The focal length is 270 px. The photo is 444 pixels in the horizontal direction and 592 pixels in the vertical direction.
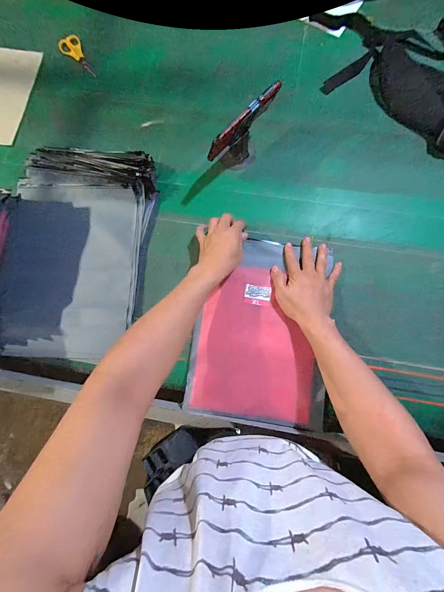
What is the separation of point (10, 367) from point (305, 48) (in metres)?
0.96

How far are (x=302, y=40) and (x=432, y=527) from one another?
2.924ft

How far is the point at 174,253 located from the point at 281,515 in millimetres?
453

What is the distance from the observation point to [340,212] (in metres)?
0.56

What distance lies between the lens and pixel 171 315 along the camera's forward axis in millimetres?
389

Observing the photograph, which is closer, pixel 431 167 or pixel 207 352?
pixel 207 352

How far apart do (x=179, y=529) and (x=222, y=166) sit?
1.970 feet

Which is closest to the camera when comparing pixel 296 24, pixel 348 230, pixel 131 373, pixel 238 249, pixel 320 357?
pixel 131 373

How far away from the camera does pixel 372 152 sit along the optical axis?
0.57 metres

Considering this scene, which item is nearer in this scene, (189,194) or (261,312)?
(261,312)

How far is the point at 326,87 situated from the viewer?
23.37 inches

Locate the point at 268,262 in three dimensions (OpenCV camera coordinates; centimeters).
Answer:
(9.6, -6.7, 55.1)

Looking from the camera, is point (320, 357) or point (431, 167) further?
point (431, 167)

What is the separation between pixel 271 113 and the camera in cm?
60.2

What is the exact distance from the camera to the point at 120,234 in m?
0.55

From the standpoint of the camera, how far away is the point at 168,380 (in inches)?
19.89

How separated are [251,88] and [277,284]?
0.48 m

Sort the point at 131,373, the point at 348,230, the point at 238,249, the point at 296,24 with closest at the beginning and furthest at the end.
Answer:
the point at 131,373 → the point at 238,249 → the point at 348,230 → the point at 296,24

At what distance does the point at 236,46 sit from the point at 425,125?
1.525 feet

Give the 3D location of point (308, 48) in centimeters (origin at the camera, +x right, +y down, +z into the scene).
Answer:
(19.9, -57.2, 62.3)

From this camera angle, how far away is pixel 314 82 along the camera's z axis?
0.61 meters

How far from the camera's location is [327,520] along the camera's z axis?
0.851 ft

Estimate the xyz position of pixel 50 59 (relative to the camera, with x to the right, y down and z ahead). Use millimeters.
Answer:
(-403, -554, 633)
